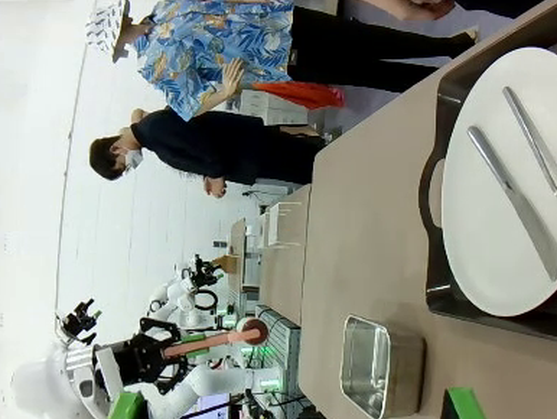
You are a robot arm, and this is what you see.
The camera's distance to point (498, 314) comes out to 17.8 inches.
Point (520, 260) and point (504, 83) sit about 7.3 inches from each other.
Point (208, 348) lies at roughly 32.1 inches from the camera.
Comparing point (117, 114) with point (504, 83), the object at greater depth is point (117, 114).
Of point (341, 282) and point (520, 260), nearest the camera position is point (520, 260).
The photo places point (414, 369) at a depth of 24.4 inches.
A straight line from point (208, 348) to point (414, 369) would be 13.6 inches long.
